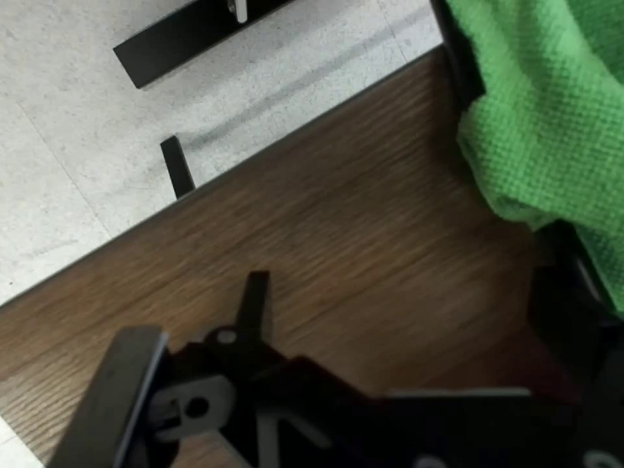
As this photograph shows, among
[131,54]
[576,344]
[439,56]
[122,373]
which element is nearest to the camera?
[122,373]

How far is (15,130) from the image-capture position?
80.7 cm

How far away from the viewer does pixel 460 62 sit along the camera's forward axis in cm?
14.4

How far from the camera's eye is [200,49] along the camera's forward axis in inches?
31.07

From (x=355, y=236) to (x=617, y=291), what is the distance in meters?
0.09

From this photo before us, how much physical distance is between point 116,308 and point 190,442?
5.8 cm

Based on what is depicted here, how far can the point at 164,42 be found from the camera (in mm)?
783

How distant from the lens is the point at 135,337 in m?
0.11

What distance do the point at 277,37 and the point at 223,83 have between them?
119mm

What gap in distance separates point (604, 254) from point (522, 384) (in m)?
0.06

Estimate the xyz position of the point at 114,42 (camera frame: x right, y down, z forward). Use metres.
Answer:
(-0.323, -0.313, 0.789)

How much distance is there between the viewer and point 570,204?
0.13 meters

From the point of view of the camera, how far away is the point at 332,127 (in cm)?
15.9

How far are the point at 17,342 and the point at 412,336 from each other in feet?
0.46

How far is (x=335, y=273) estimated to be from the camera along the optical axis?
0.554 ft

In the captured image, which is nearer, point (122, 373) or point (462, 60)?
point (122, 373)

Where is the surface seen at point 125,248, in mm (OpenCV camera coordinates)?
(-63, 5, 163)

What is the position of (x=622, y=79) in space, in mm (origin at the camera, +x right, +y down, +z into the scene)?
(86, -43, 131)

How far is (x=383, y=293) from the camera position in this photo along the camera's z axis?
0.17m

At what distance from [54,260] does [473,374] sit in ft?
2.79

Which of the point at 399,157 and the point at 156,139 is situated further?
the point at 156,139

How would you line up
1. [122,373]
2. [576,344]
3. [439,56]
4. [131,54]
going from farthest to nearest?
[131,54]
[439,56]
[576,344]
[122,373]

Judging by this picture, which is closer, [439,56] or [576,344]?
[576,344]
